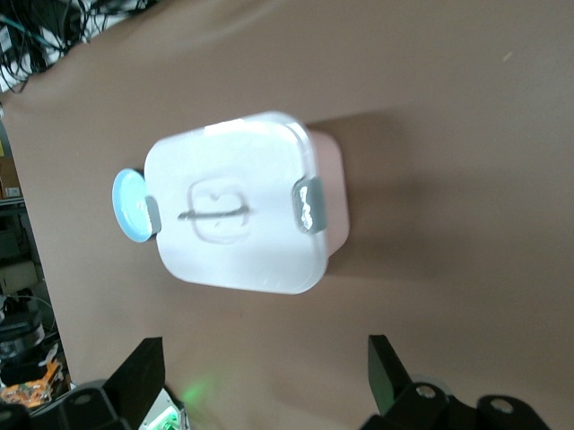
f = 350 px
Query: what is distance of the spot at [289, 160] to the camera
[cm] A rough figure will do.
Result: 42 centimetres
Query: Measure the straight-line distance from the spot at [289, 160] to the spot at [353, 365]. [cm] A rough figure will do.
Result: 40 centimetres
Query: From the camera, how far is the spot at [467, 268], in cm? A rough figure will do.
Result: 48 centimetres
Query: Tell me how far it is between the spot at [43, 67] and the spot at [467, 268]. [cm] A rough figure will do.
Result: 121 centimetres
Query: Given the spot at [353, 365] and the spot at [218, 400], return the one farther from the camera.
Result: the spot at [218, 400]
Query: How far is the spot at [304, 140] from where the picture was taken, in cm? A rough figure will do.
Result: 41 centimetres
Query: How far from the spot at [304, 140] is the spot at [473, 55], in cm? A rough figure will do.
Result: 24 centimetres
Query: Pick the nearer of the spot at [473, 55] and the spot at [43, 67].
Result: the spot at [473, 55]
